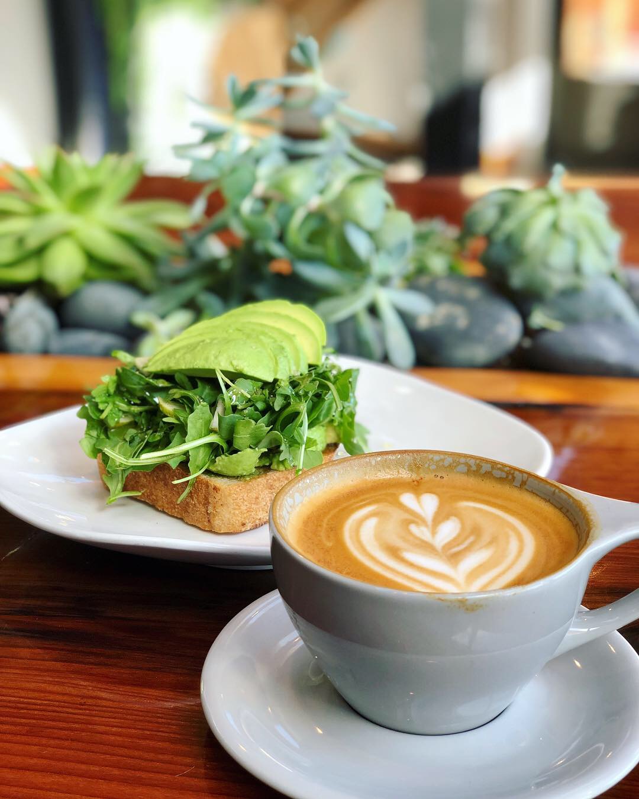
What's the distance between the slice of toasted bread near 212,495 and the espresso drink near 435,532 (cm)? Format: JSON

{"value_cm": 10.9}

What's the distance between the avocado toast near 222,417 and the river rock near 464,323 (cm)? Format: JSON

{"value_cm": 29.4}

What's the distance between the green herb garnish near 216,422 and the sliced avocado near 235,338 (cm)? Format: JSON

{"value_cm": 4.1}

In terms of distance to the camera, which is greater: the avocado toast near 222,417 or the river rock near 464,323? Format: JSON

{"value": "river rock"}

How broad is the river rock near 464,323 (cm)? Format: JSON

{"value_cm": 7.2}

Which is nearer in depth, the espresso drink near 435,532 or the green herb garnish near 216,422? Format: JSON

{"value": "espresso drink"}

